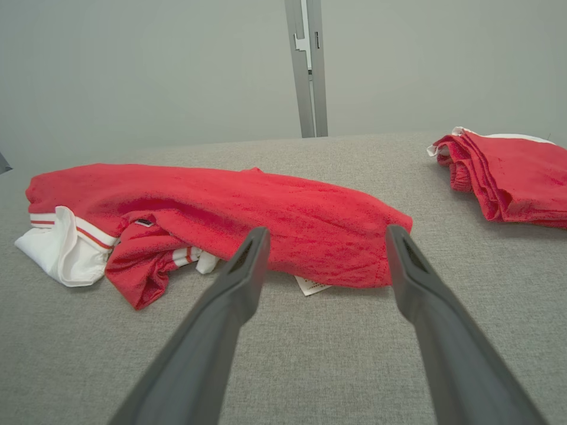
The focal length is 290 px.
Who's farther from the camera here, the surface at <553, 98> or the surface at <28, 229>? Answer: surface at <553, 98>
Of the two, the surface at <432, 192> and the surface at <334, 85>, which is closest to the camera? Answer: surface at <432, 192>
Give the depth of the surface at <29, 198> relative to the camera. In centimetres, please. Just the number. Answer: 36.6
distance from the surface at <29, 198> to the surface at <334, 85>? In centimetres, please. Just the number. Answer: 64.6
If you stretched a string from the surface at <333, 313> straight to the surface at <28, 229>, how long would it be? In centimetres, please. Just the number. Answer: 38.1
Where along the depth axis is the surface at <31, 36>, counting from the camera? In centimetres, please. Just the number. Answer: 76.5
